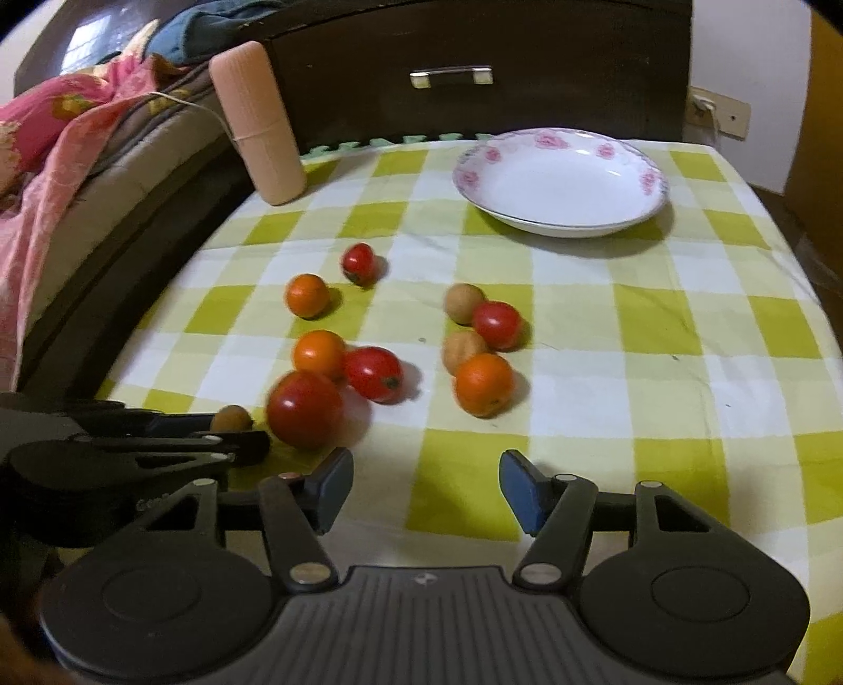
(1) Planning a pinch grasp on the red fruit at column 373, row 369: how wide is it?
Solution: 3.3 cm
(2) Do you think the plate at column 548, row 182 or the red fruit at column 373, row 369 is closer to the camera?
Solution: The red fruit, I think.
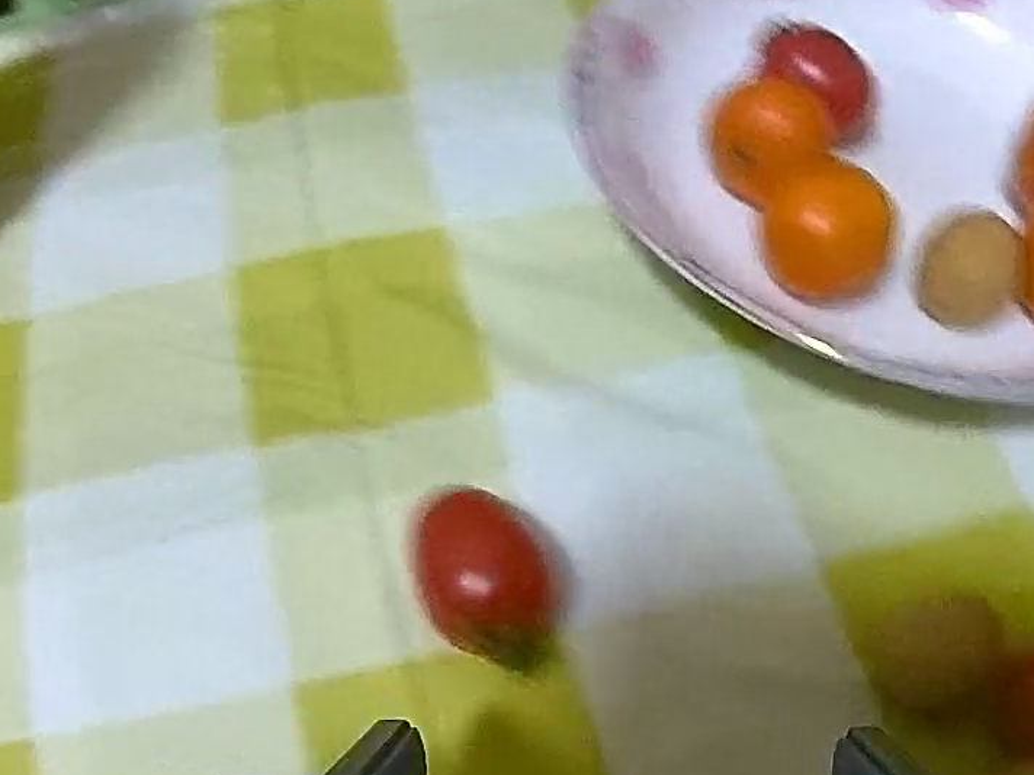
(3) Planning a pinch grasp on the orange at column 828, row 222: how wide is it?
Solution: 3.1 cm
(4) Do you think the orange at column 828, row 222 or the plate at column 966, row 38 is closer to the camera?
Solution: The orange, I think.
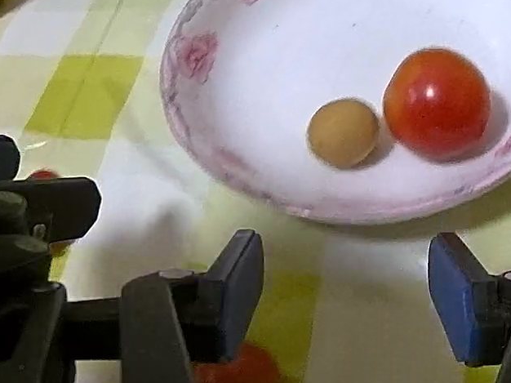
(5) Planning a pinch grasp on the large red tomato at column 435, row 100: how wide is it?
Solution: 4.1 cm
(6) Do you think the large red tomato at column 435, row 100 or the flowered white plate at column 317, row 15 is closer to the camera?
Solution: The large red tomato, I think.
